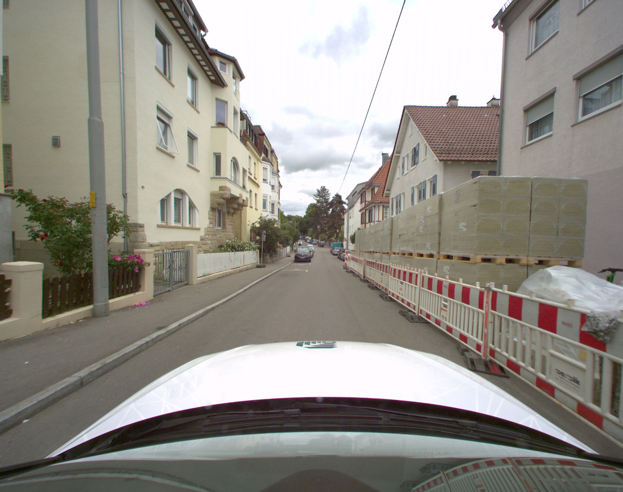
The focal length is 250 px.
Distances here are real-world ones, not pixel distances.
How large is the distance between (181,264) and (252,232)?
16.1 meters

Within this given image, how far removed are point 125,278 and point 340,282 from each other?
25.5 ft

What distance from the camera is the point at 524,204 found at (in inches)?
152

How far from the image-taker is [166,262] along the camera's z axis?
30.2 feet

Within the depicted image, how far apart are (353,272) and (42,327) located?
547 inches

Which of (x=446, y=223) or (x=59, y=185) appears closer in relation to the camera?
(x=446, y=223)

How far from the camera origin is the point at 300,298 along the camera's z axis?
750 centimetres

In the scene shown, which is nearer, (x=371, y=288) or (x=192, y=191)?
(x=371, y=288)

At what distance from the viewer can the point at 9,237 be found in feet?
17.3

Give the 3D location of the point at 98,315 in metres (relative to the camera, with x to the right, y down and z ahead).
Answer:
(-4.30, 1.38, 4.96)

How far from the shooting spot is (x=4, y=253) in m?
5.18

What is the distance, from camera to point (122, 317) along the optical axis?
5.00 metres

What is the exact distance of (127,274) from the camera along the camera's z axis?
607cm

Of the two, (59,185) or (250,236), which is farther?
(250,236)

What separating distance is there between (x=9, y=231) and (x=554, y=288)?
9.65m

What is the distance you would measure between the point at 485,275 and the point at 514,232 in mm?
796

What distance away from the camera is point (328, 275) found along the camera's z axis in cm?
1389

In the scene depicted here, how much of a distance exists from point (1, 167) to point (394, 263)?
9993 millimetres

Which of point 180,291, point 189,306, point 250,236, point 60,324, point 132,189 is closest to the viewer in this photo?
point 60,324

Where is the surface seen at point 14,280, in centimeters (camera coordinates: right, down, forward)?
(-455, 52, 378)

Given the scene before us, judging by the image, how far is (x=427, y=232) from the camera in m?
5.49

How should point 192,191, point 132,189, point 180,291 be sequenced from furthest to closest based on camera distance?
1. point 192,191
2. point 132,189
3. point 180,291

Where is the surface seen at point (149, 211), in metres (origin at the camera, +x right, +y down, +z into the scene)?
(-6.36, -1.35, 9.69)
